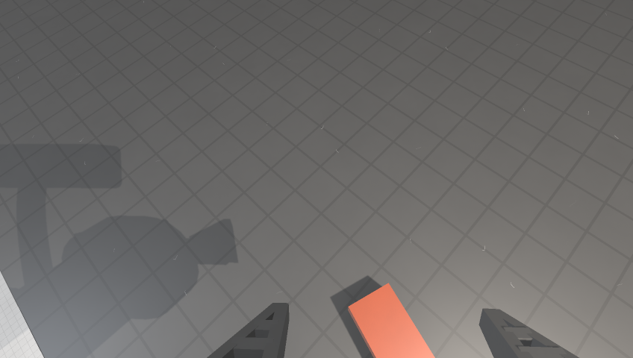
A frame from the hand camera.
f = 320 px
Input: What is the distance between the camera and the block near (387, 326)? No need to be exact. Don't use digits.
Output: twenty-eight centimetres
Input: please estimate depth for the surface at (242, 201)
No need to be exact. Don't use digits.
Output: thirty-eight centimetres
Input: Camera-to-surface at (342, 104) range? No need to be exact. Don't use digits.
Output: forty-four centimetres
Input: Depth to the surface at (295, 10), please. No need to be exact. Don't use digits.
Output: fifty-three centimetres
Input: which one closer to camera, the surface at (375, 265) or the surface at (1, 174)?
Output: the surface at (375, 265)
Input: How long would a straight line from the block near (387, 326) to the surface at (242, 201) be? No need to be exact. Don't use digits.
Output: twenty-one centimetres
